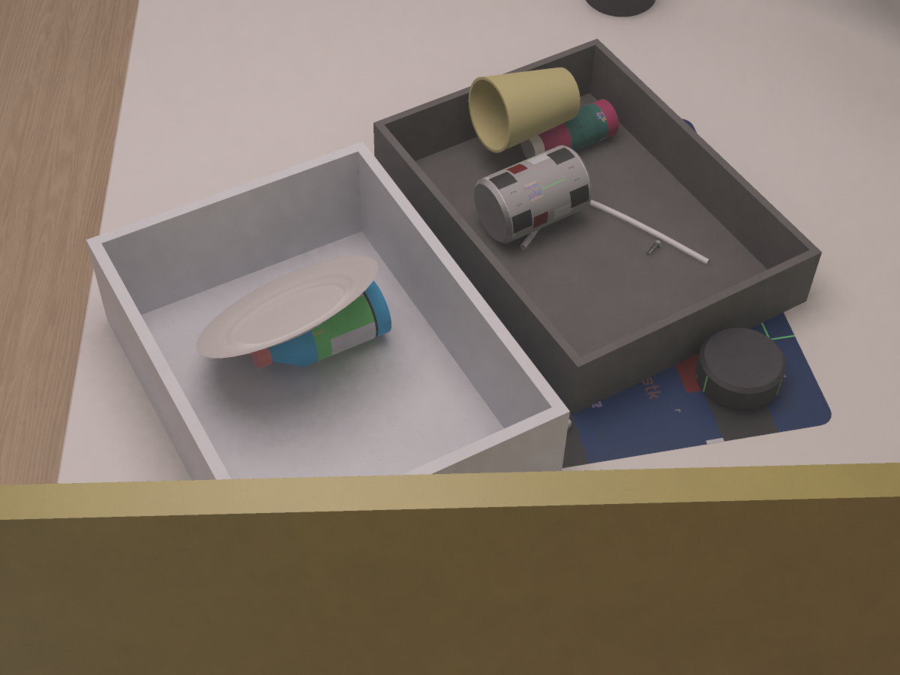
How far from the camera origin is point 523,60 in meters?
1.72

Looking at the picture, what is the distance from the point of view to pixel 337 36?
1.75 m

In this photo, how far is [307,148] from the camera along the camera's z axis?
160.9cm

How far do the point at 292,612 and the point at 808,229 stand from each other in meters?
0.97

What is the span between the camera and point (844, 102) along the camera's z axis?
1.68 m

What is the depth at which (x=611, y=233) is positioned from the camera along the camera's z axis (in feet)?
5.00

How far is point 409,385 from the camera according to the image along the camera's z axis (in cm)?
138.2

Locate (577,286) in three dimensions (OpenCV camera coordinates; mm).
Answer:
(136, -55, 1472)

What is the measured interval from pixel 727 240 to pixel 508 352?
37.8 cm

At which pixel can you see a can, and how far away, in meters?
(740, 368), 1.362 meters

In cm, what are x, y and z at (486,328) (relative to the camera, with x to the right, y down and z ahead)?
(3.4, -0.9, 129.1)

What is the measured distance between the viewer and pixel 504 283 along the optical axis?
4.539ft

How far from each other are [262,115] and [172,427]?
0.50m

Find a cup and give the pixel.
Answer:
[524, 105]

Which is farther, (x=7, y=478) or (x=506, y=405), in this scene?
(x=7, y=478)

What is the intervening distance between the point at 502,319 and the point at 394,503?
76.6cm

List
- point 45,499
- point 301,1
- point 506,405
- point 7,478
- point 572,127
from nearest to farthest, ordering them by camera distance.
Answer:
point 45,499
point 506,405
point 572,127
point 301,1
point 7,478

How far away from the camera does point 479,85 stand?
1535 millimetres

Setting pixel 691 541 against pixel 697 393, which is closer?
pixel 691 541
